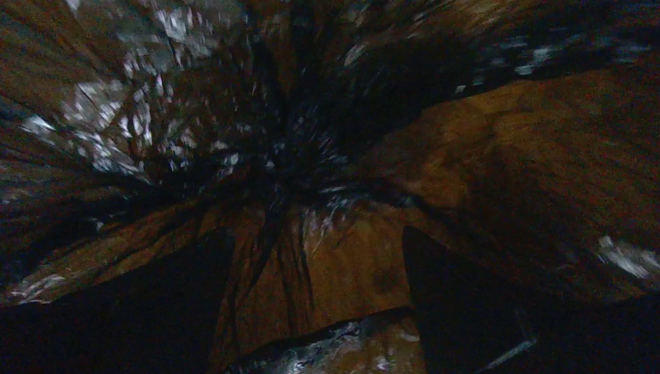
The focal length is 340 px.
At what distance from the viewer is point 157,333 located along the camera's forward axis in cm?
8.4

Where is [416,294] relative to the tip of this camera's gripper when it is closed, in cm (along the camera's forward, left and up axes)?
(-2.3, -3.8, -2.0)

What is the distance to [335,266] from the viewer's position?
0.142 meters

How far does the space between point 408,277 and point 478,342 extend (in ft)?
0.206

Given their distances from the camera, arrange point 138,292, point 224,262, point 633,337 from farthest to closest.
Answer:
1. point 224,262
2. point 138,292
3. point 633,337

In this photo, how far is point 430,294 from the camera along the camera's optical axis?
0.108 m

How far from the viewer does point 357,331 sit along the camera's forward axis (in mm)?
131

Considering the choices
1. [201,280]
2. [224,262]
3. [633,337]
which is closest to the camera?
[633,337]

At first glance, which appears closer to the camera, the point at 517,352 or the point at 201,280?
the point at 517,352

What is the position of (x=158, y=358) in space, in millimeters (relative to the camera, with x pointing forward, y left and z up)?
(84, 44, -42)

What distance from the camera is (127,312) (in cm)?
7.1

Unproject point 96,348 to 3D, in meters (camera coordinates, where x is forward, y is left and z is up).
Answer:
(0.062, 0.044, -0.029)

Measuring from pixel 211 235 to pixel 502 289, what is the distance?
97mm

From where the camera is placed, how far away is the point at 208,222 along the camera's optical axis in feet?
0.477

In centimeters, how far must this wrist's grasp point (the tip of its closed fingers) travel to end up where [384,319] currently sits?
4.5

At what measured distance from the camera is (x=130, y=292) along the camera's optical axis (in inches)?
3.01

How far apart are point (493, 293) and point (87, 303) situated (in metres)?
0.084

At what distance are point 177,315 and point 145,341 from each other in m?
0.016

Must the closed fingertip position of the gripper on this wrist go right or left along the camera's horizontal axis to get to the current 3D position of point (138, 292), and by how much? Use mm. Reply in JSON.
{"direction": "left", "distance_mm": 38}

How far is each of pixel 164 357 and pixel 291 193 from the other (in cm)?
8.0

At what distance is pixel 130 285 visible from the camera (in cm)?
8.1

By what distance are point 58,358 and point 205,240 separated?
0.213 feet

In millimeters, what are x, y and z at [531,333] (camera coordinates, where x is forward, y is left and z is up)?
(55, -33, -23)

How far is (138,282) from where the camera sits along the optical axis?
0.084 meters

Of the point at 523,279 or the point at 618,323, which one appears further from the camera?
the point at 523,279

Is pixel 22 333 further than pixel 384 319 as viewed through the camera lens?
No
